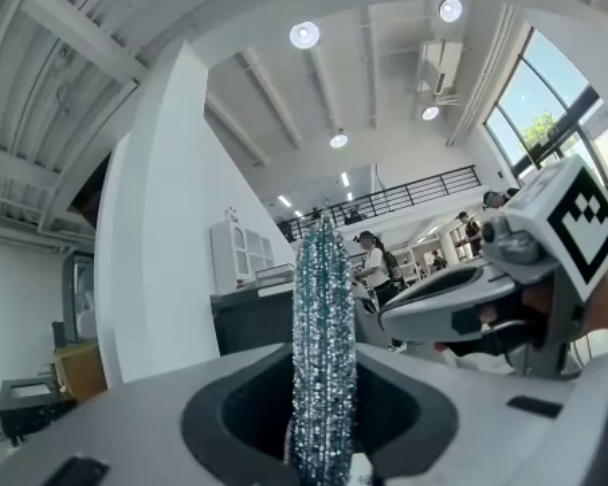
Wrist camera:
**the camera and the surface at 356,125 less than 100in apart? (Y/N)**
N.

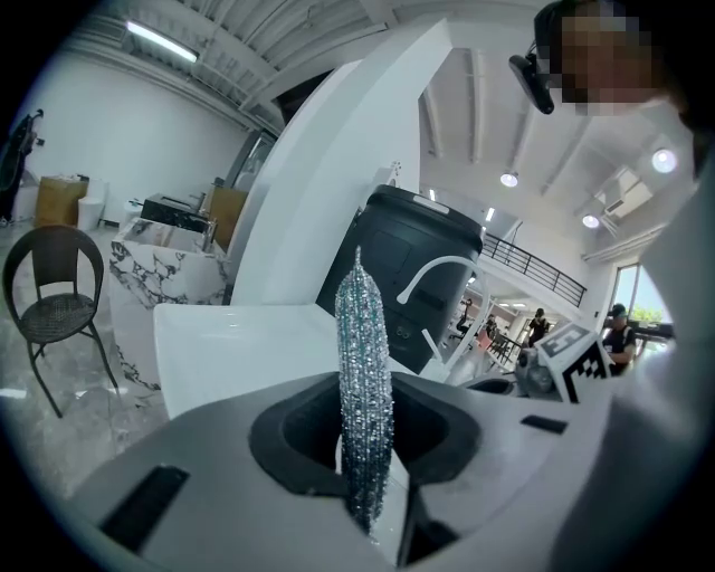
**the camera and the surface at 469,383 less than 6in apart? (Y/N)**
N.

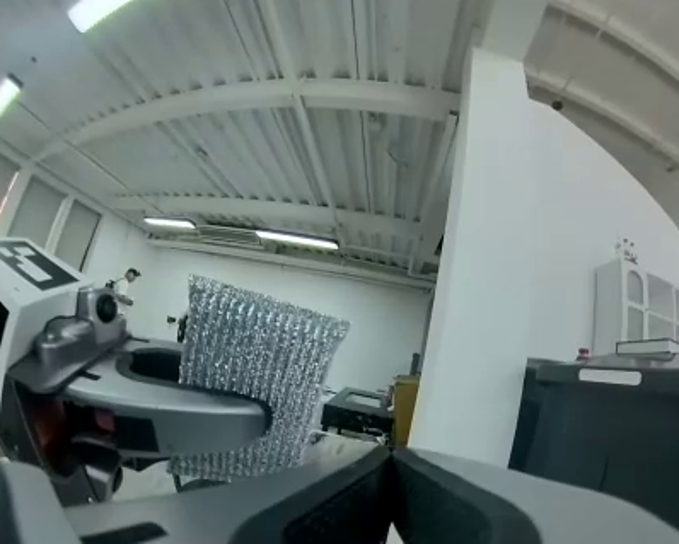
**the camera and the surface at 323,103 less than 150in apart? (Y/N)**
Y.

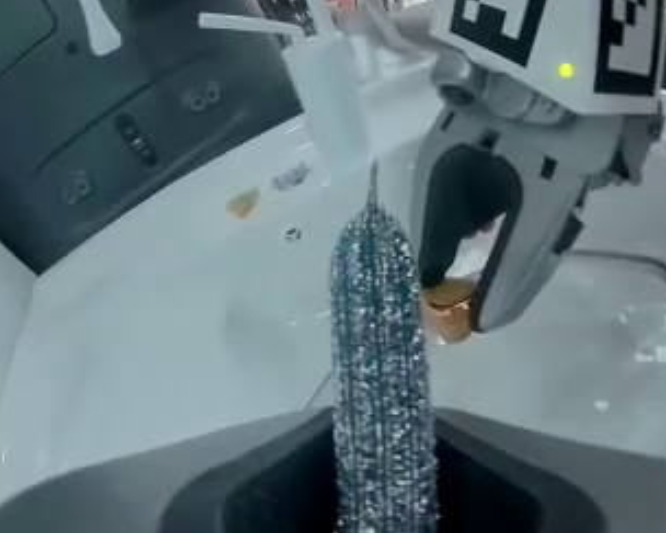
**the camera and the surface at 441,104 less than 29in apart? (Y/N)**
Y.

